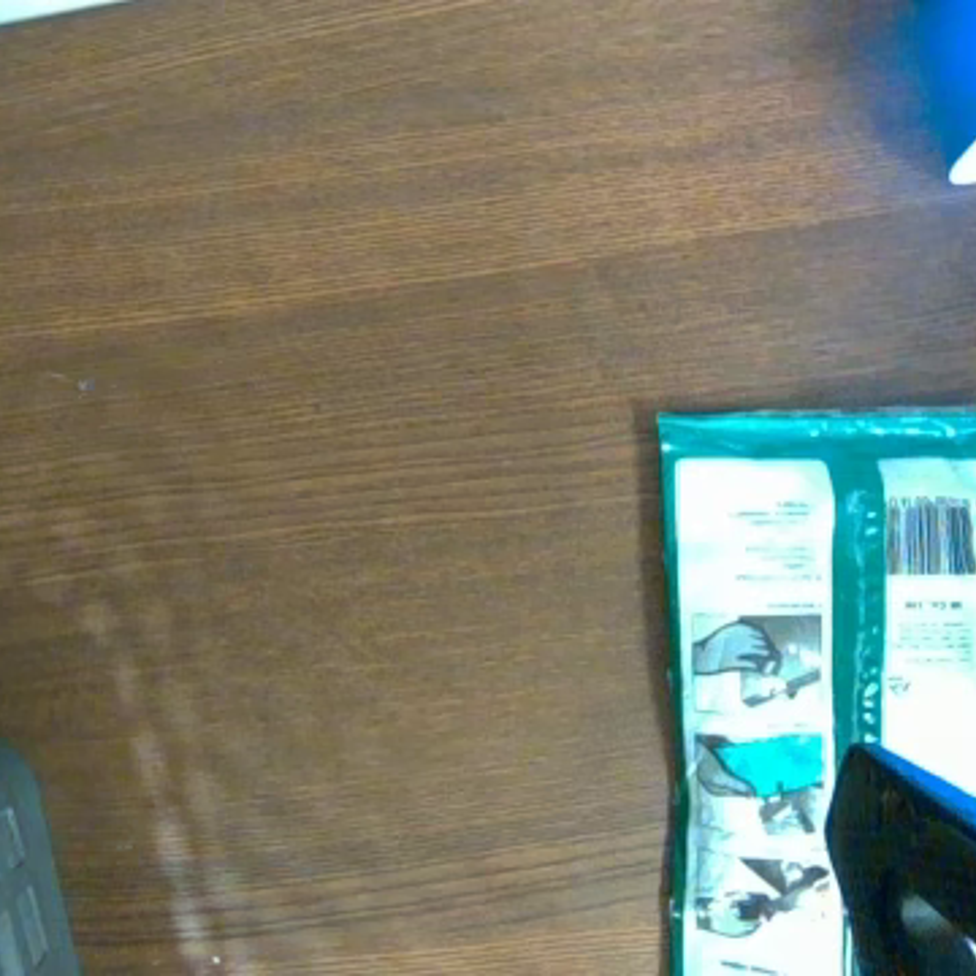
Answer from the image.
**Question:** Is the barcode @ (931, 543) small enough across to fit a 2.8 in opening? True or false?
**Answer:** true

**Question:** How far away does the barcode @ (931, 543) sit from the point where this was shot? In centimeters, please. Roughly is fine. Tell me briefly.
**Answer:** From the viewpoint of this photo, the barcode @ (931, 543) is 35 cm away.

